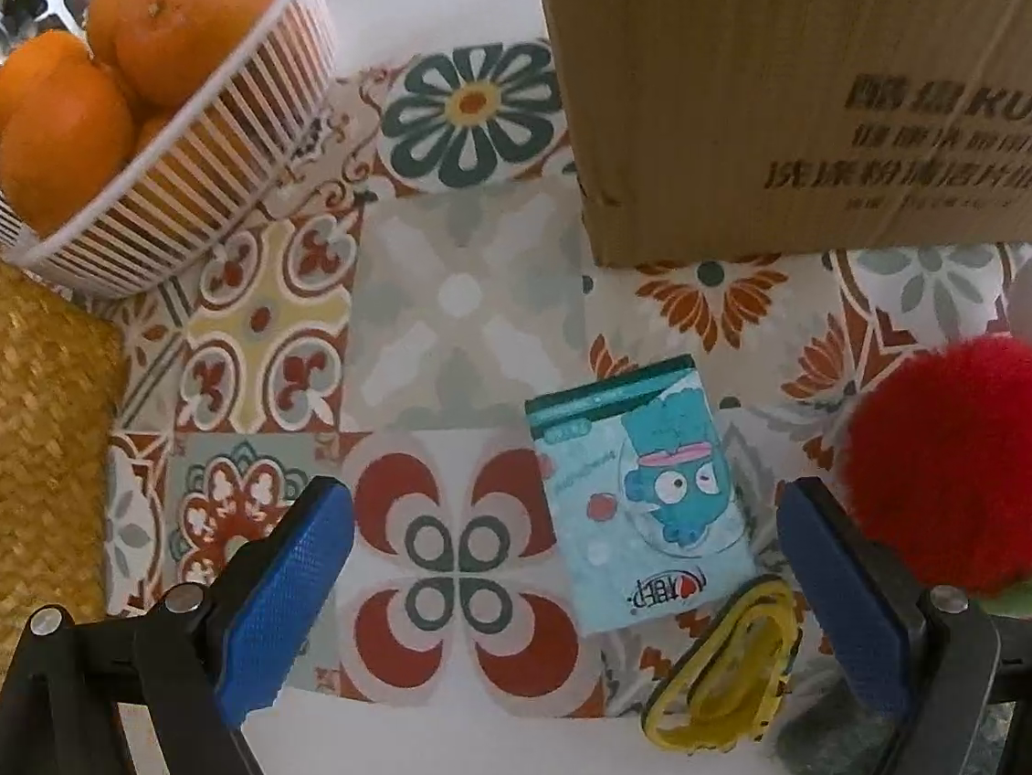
- Does the teal tissue pack come in wider than 7 cm? (yes/no)
- No.
- Is the teal tissue pack a place that the cardboard box at (x=847, y=2) reaches by moving closer to the camera or farther from the camera?
- Farther.
- hey, in this photo is the cardboard box at (x=847, y=2) on the left or right side of the teal tissue pack?
- Right.
- Which horizontal direction does the red pompom take toward the teal tissue pack in this image, right or left?
- Left.
- In this photo, which way must the cardboard box at (x=847, y=2) travel vertically to reach the teal tissue pack: up or down?
- Down.
